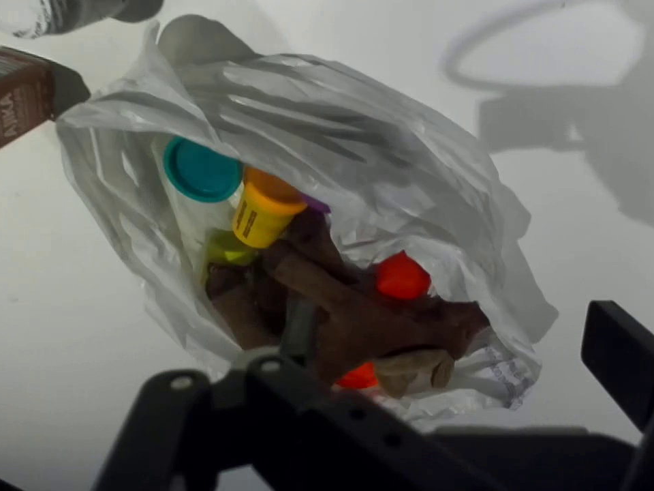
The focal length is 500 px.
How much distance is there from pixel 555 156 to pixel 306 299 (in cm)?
21.2

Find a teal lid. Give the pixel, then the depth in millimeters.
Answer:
[203, 169], 334 millimeters

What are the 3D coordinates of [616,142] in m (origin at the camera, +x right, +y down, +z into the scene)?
(0.201, -0.071, 0.335)

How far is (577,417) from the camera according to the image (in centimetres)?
50.6

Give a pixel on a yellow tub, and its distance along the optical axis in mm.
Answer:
(261, 218), 360 mm

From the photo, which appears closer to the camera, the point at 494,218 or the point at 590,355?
the point at 590,355

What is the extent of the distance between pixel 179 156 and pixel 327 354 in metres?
0.175

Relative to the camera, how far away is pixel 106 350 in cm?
54.4

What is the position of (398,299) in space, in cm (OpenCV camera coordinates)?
(5.6, 4.2, 38.7)

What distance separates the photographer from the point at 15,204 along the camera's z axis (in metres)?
0.442

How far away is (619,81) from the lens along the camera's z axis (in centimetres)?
31.1

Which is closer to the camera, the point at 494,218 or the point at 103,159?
the point at 103,159

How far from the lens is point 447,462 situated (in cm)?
7.6

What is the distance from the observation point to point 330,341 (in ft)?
1.230

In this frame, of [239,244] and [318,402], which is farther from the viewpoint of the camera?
[239,244]

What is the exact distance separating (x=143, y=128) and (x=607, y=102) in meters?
0.290

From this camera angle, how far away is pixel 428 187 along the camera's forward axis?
0.336m

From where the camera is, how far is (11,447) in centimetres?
69.6

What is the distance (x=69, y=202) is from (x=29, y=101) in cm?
10.6
